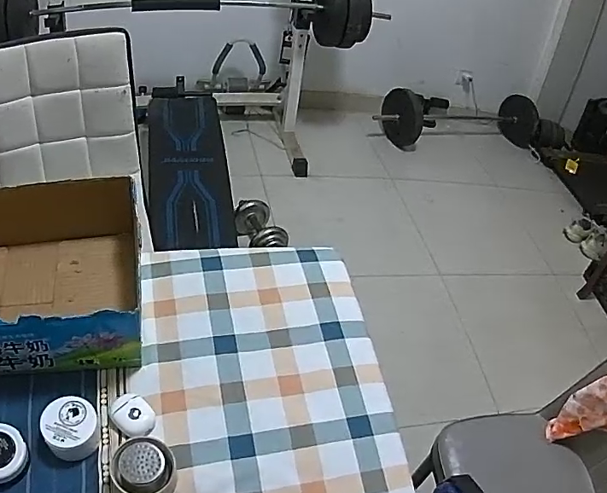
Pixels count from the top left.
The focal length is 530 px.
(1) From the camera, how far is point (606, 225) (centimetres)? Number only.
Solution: 236.7
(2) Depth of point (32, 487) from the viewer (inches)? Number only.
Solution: 18.9
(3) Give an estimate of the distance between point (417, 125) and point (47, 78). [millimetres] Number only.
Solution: 1710
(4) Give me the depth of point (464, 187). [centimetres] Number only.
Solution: 242.2
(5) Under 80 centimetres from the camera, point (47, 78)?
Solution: No.
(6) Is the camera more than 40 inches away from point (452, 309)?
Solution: Yes.
